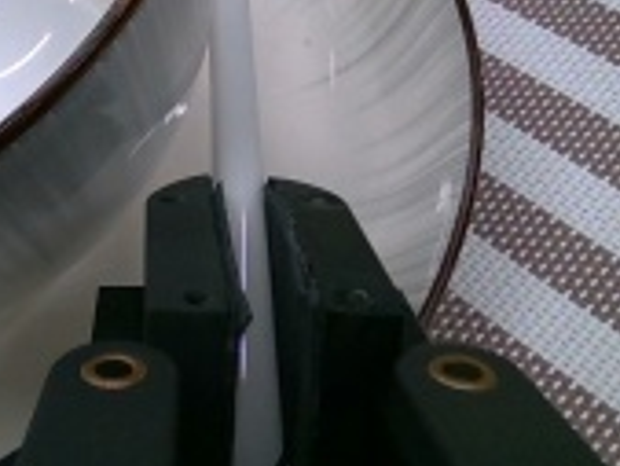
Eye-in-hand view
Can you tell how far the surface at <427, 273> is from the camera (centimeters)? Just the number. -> 10.5
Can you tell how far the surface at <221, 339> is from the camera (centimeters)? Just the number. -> 7.5
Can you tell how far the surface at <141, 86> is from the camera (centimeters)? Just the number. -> 9.0
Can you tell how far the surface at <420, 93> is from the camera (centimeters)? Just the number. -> 13.3
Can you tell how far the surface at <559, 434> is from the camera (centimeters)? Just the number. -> 6.6
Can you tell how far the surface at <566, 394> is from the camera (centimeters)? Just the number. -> 13.5
